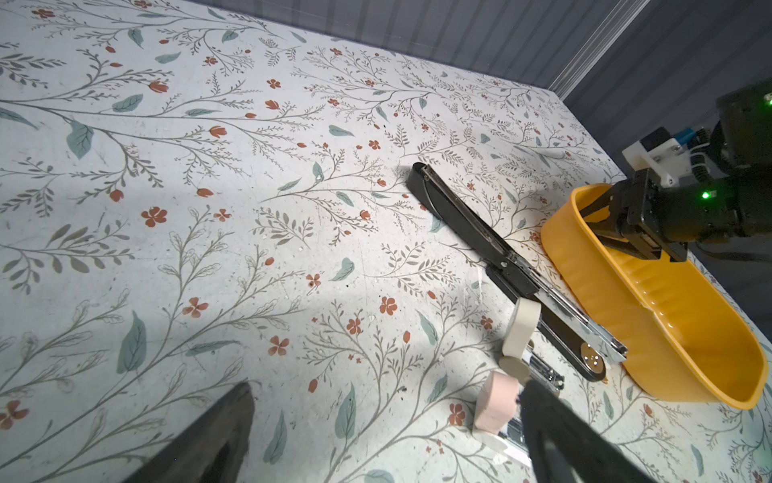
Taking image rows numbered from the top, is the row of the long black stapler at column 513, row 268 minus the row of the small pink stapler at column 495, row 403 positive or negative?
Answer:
negative
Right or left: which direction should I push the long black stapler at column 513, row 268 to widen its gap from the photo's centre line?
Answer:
right
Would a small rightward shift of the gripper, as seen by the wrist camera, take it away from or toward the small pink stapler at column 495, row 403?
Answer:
toward
